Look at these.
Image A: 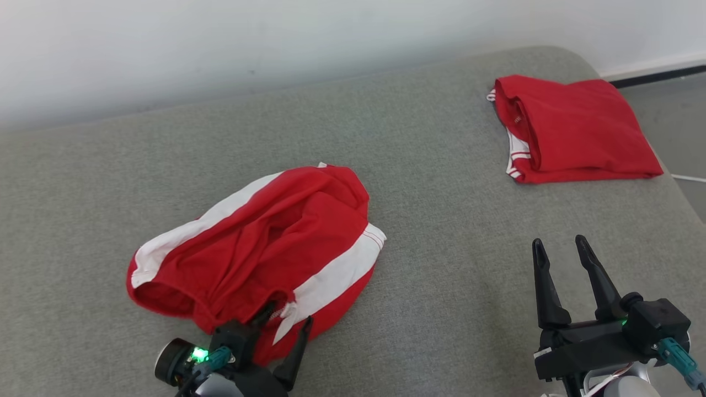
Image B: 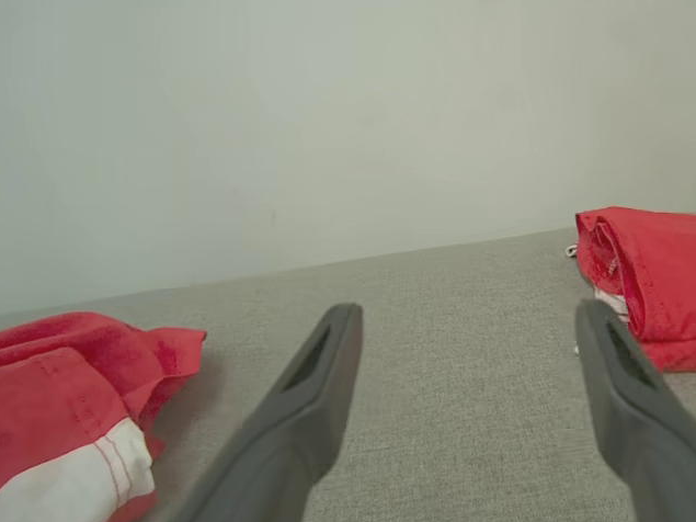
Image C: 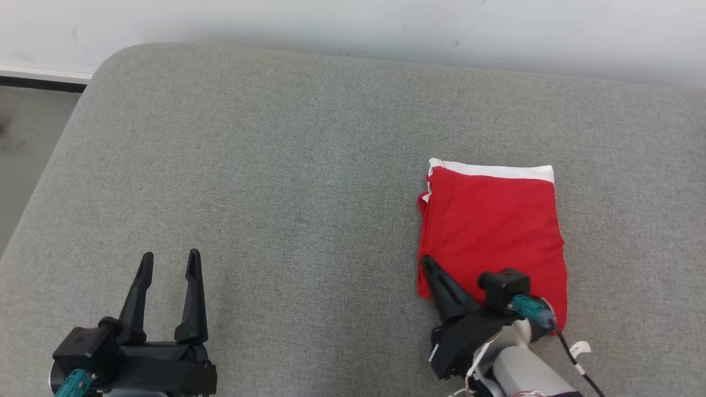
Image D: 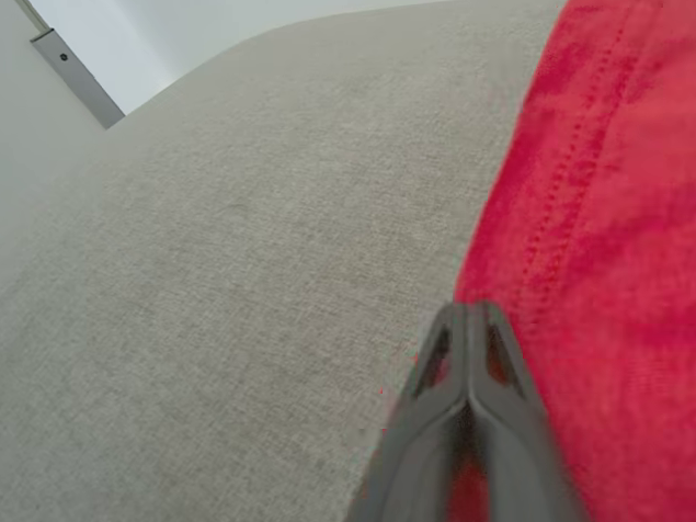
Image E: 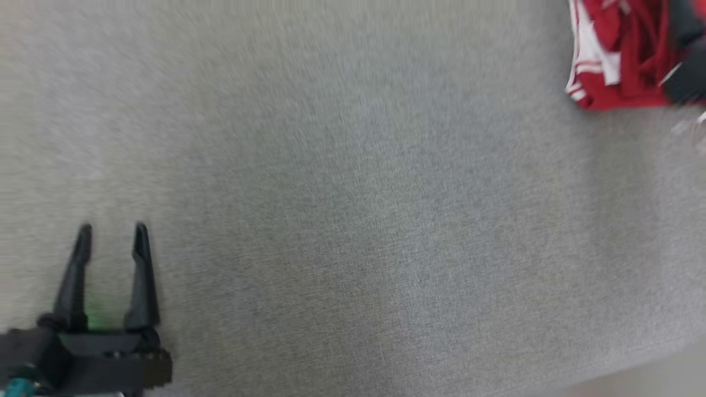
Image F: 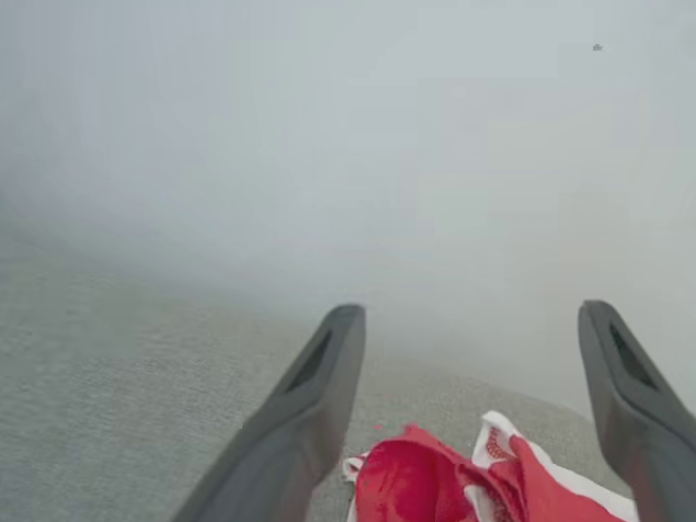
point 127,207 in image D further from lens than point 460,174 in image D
Yep
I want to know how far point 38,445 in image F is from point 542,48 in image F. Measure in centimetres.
About 36.4 cm
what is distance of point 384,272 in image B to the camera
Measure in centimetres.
About 44.1 cm
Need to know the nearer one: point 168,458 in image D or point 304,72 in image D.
Point 168,458 in image D
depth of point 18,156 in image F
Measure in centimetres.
About 50.4 cm
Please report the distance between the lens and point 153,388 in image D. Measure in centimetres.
About 19.9 cm
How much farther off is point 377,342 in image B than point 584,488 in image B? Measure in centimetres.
About 13.4 cm
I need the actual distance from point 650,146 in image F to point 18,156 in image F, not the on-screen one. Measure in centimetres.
About 50.0 cm
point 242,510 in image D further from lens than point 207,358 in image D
Nope
